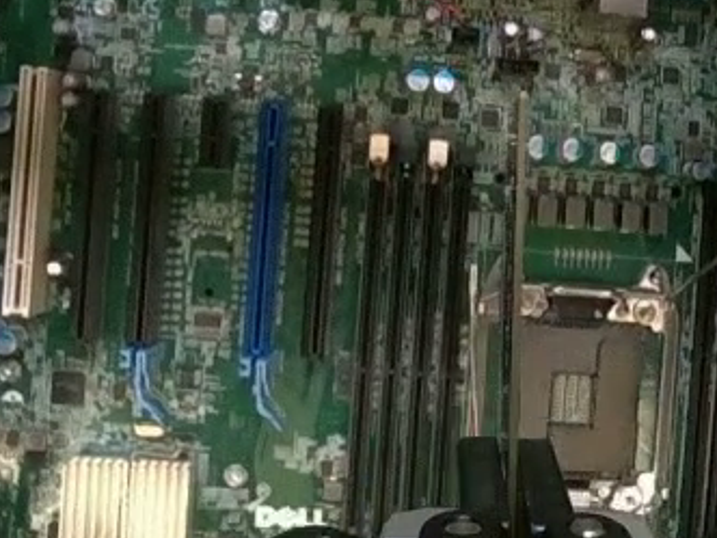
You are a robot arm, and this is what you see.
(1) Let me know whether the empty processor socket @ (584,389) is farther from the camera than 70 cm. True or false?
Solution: False.
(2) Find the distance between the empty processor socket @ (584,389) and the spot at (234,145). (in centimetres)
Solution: Close to 15.6 cm.
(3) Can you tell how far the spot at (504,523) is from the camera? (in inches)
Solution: About 4.5 in.
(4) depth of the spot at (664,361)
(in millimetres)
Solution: Looks like 311 mm.
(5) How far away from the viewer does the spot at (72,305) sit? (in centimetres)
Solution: Its depth is about 31.1 cm.
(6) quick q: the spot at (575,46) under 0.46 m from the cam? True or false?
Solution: True.
